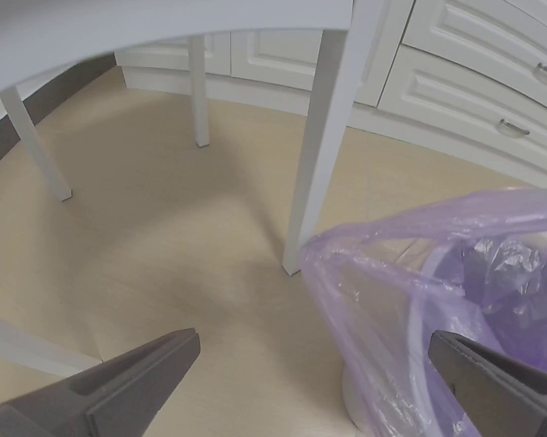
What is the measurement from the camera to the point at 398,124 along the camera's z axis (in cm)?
62.5

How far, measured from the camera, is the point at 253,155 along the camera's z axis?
22.62 inches

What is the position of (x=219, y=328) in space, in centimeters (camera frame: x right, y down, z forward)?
(-7.9, 15.5, 34.8)

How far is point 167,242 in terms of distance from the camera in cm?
42.7

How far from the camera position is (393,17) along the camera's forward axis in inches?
16.23

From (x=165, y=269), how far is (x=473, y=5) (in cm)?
78.2

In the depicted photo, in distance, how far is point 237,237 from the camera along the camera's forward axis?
1.447ft

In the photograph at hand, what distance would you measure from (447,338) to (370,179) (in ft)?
1.706

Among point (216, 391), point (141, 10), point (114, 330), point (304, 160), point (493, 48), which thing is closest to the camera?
point (141, 10)

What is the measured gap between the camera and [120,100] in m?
0.708

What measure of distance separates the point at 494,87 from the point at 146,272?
84.5 centimetres

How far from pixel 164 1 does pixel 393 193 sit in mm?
549

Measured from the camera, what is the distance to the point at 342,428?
0.268m

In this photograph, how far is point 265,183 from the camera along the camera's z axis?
1.716 ft

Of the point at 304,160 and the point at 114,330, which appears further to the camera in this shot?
the point at 114,330

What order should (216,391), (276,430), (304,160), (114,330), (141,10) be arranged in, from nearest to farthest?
1. (141,10)
2. (304,160)
3. (276,430)
4. (216,391)
5. (114,330)

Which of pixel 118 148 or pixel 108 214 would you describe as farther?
pixel 118 148

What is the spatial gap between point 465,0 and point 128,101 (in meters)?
0.923

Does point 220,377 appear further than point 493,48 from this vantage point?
No

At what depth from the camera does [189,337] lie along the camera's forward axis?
0.093m

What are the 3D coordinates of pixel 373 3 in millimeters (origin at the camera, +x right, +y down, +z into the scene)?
(56, -132, 116)

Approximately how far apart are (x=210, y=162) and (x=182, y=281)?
0.273 metres

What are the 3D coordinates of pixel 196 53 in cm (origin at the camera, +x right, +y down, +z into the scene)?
(-14.7, -29.3, 40.3)
